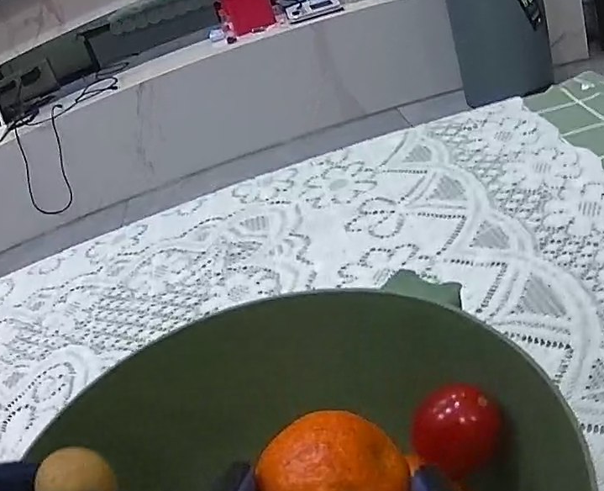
For the green bowl at (211, 377) versus pixel (267, 264), closer to the camera is the green bowl at (211, 377).
For the orange at (333, 488) versus pixel (103, 407), closer to the camera is the orange at (333, 488).
For pixel (184, 127) versus pixel (333, 383), closer to the camera is pixel (333, 383).
For pixel (481, 371) versus pixel (23, 135), closer to the camera is pixel (481, 371).
The segment joining the orange at (333, 488) and pixel (459, 64) has a length of 1.598m.
Looking through the camera, pixel (459, 64) is about 1.580m away.
